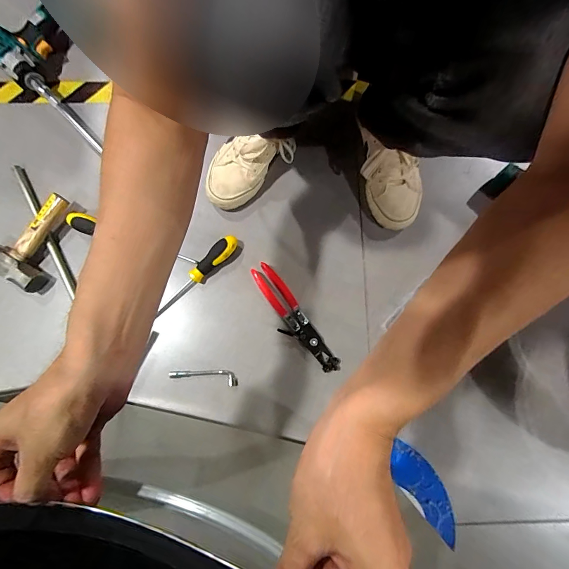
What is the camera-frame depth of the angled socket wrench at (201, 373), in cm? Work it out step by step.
Edge pixels: (169, 372), (238, 381)
True size across the view ≈ 11.8 cm
Size in the image = sqrt((238 - 169)^2 + (381 - 372)^2) = 70 px
Focal length ≈ 320 px
Distance = focal length * true size / size in the image = 320 * 11.8 / 70 = 53.9 cm
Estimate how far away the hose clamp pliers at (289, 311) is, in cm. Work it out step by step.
Edge pixels: (254, 269), (328, 373)
True size across the view ≈ 22.4 cm
Size in the image = sqrt((328 - 254)^2 + (373 - 269)^2) = 128 px
Distance = focal length * true size / size in the image = 320 * 22.4 / 128 = 56.0 cm
